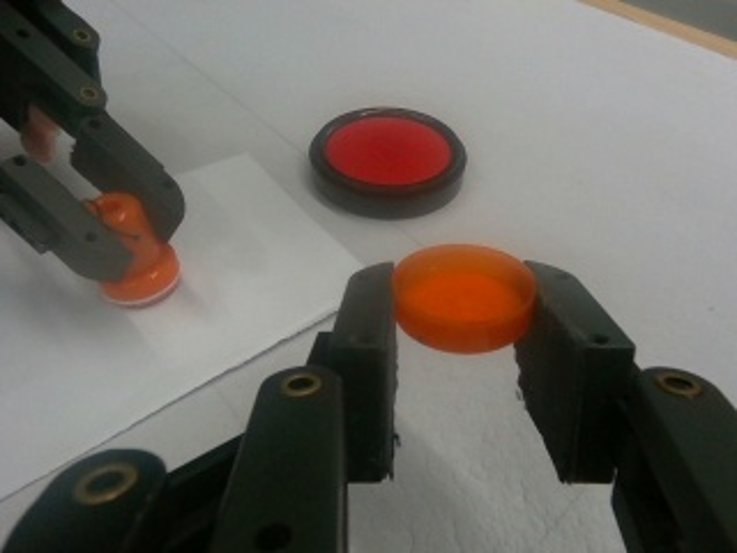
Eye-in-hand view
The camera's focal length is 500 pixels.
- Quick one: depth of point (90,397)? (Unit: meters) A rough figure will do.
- 0.15 m
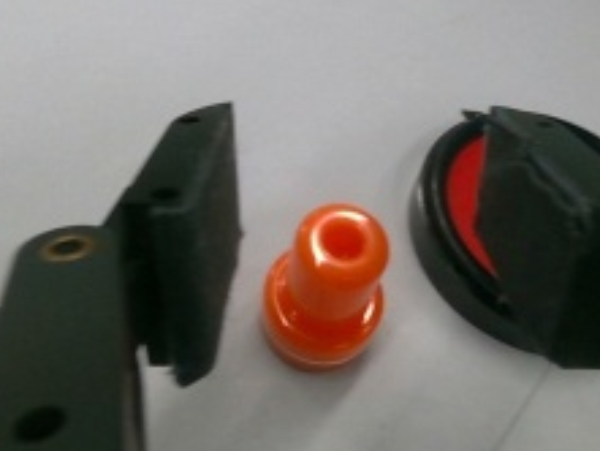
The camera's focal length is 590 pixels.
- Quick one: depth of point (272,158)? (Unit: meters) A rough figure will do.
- 0.16 m
